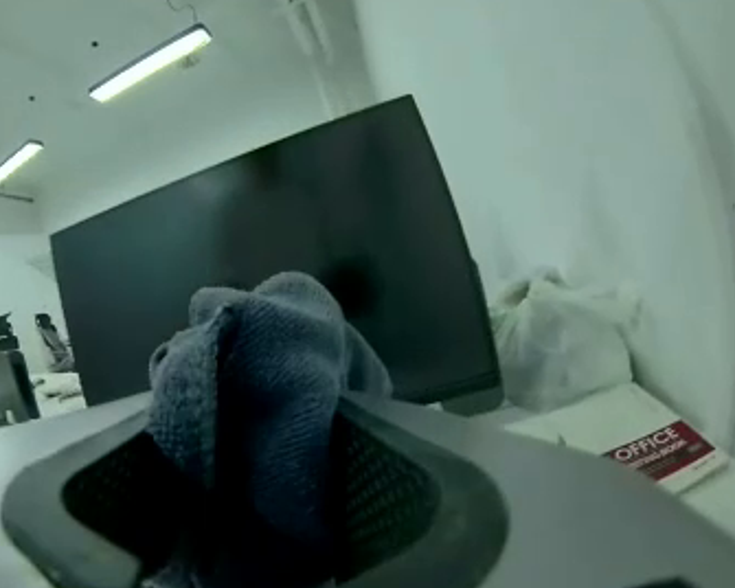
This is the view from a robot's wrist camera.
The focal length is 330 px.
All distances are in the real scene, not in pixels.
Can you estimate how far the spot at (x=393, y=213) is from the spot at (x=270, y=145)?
About 6.8 inches.

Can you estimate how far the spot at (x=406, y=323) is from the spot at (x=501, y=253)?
About 34.3 inches.

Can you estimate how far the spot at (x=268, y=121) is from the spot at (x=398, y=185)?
About 134.9 inches.

